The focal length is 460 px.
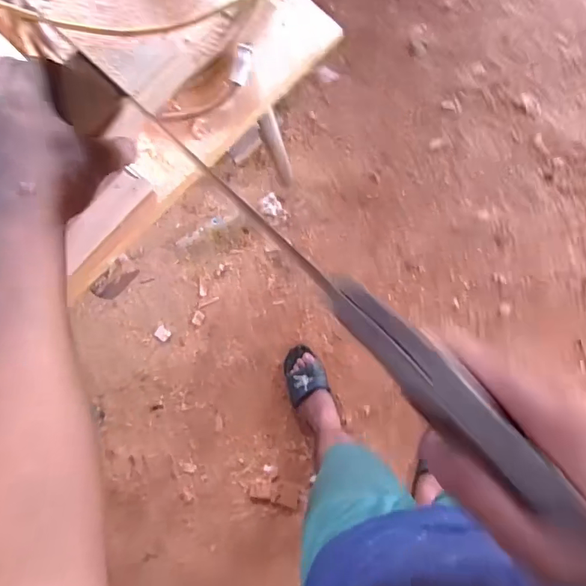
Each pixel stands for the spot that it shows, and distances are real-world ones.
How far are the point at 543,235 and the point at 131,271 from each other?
120.7 cm

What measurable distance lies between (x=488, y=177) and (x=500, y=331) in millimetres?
462

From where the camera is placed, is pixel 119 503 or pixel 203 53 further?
pixel 119 503

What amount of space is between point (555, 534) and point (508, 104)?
1.460 m

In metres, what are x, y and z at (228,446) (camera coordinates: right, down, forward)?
(-0.191, 0.448, 1.381)

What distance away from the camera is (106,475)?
134.8 cm

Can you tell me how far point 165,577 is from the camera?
1.353 m

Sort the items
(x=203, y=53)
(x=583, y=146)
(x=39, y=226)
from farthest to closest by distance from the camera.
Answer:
1. (x=583, y=146)
2. (x=203, y=53)
3. (x=39, y=226)

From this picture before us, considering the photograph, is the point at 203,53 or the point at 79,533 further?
the point at 203,53

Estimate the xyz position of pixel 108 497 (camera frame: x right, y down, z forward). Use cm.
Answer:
(-53.1, 58.3, 135.9)

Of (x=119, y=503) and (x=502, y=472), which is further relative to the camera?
(x=119, y=503)

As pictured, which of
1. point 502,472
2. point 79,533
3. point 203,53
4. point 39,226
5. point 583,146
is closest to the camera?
point 502,472

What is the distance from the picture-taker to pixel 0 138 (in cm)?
32.4

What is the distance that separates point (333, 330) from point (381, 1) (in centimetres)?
104.5

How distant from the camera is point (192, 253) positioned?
4.645 ft

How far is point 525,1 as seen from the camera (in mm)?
1370

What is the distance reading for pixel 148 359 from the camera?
56.34 inches

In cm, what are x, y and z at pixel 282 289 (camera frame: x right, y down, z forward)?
(-3.2, -1.4, 138.3)

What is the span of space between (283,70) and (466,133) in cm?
101.8

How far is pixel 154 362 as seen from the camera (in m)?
1.427

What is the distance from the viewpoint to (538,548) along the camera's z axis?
199 mm

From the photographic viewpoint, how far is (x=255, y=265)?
1.411 metres

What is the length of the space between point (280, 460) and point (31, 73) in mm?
1220
